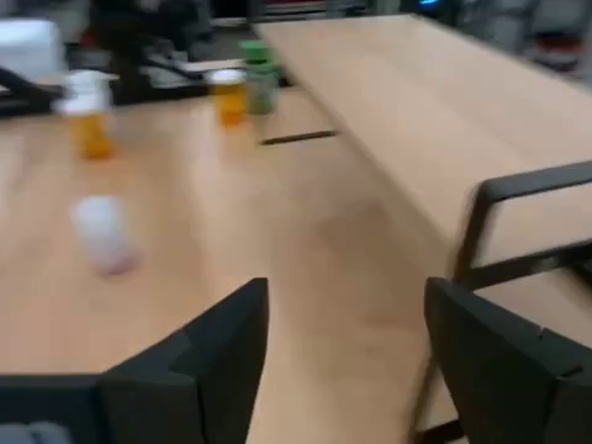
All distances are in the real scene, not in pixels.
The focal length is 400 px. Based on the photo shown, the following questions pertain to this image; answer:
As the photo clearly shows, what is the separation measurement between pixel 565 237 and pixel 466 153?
69mm

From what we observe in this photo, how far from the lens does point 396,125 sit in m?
0.231

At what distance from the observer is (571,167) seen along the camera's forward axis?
0.474 feet

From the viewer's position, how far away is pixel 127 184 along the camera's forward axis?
0.436 m

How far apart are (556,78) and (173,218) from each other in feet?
1.139

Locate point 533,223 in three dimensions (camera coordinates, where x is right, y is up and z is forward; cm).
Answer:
(9.7, -0.1, 15.9)

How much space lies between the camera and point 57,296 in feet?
1.032

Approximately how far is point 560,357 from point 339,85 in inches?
9.71

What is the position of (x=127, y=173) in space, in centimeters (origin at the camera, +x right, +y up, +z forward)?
(-18.9, 5.5, 45.4)

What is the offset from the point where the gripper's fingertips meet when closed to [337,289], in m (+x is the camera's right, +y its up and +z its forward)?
(0.020, -0.036, 0.217)

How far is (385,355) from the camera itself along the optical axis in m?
0.278

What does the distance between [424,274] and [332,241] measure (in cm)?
8.7

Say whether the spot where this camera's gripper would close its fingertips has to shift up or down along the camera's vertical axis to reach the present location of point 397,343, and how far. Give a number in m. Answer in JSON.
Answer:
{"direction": "down", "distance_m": 0.069}

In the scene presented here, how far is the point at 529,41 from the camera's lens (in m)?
3.063

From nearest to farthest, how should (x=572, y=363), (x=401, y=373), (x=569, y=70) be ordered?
(x=572, y=363) → (x=401, y=373) → (x=569, y=70)

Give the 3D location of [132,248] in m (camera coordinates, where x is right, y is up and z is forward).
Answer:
(-0.144, -0.024, 0.358)

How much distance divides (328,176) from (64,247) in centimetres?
27.1

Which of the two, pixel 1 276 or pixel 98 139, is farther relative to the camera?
pixel 98 139

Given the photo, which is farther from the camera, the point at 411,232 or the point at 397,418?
the point at 411,232

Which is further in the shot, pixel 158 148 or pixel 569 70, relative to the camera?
pixel 569 70

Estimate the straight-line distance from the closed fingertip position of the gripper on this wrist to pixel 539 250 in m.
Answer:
0.087

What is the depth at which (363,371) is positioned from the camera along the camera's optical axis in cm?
26.8

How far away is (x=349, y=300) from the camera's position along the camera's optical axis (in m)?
0.317

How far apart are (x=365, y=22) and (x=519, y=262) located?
1.148ft

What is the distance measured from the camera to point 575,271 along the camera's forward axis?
1.128 feet

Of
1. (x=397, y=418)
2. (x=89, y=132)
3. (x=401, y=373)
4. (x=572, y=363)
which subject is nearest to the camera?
(x=572, y=363)

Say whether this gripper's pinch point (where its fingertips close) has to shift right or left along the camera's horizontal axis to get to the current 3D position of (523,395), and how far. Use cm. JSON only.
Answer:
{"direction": "right", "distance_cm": 2.3}
